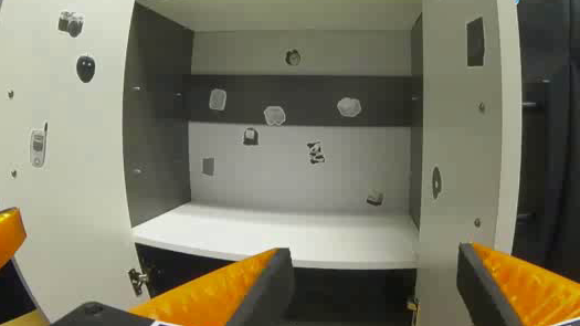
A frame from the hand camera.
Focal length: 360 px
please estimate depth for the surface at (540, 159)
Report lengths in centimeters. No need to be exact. Around 94 cm.
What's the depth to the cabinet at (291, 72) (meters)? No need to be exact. Around 0.74 m.
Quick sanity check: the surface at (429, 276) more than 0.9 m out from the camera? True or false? False.
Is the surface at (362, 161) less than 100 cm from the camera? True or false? True.
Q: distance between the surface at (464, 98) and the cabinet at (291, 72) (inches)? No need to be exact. Around 21 in.
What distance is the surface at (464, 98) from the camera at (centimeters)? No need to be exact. Around 26 cm.
